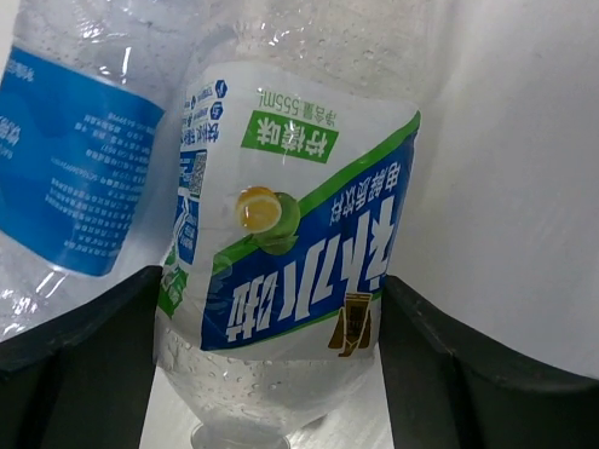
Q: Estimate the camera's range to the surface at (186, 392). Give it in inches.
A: Around 2.9 inches
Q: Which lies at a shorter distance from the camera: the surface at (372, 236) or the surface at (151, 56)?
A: The surface at (372, 236)
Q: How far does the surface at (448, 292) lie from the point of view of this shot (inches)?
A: Around 6.7 inches
